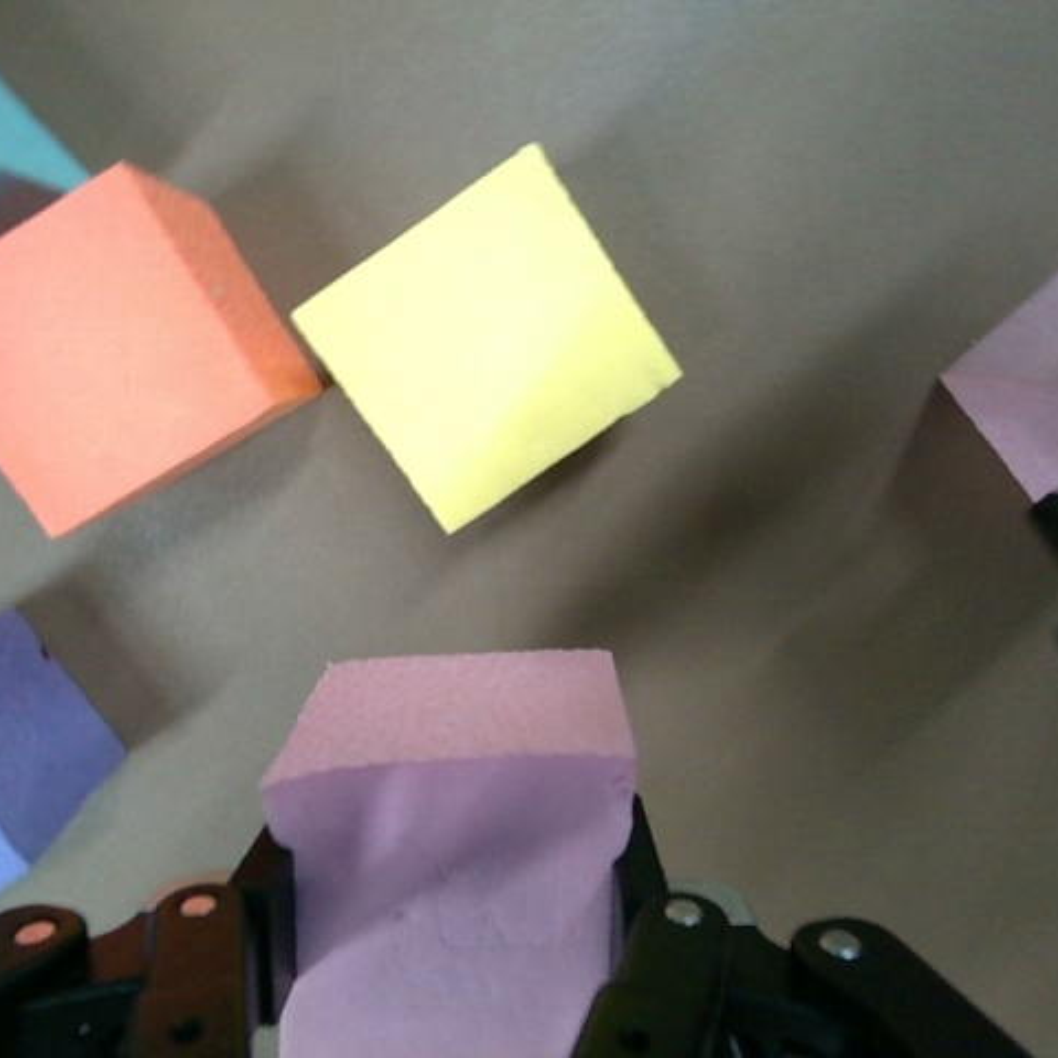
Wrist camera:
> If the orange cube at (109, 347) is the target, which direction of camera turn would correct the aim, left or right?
Left.
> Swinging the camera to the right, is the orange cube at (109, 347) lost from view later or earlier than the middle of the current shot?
Earlier.
